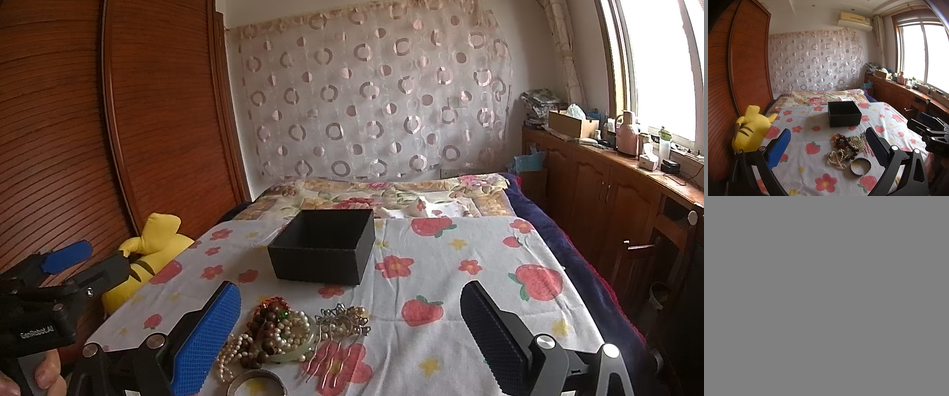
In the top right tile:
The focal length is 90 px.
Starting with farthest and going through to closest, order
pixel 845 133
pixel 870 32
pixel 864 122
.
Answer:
1. pixel 870 32
2. pixel 864 122
3. pixel 845 133

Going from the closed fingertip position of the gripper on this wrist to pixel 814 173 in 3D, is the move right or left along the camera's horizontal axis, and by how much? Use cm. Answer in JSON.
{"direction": "left", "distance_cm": 3.5}

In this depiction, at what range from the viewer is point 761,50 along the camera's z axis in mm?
798

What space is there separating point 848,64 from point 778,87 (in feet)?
5.88

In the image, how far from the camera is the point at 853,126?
362 millimetres

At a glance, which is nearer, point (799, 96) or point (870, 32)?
point (799, 96)

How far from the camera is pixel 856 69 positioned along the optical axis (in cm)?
213.5

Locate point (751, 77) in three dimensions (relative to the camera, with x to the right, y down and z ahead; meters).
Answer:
(-0.798, -0.263, 0.683)

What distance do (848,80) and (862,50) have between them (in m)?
0.89

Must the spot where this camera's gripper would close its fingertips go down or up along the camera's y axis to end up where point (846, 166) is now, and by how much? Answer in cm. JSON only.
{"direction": "down", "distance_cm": 13.8}

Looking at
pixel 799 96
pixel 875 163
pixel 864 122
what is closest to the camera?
pixel 875 163

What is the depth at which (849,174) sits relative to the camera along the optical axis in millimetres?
181

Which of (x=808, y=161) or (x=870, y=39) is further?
(x=870, y=39)

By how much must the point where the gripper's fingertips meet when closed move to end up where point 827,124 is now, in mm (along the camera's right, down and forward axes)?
(-3, 57, 248)

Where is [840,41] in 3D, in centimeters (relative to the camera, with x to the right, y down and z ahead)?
(29.5, -144.0, 181.6)

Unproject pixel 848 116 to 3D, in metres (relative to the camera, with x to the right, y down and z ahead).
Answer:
(0.076, 0.053, 0.341)

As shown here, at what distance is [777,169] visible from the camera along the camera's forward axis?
0.18 meters

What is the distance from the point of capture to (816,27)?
1.61m

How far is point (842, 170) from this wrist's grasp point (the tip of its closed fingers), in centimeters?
16.1

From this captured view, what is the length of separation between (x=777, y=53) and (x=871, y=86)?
91.22 inches

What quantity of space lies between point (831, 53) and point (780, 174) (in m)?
2.21

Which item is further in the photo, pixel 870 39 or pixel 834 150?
pixel 870 39

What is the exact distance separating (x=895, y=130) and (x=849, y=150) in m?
0.23

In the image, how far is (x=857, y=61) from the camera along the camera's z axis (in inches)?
80.91

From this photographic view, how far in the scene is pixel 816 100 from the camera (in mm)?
1258

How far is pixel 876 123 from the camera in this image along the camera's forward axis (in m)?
0.37

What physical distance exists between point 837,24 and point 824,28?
332 mm
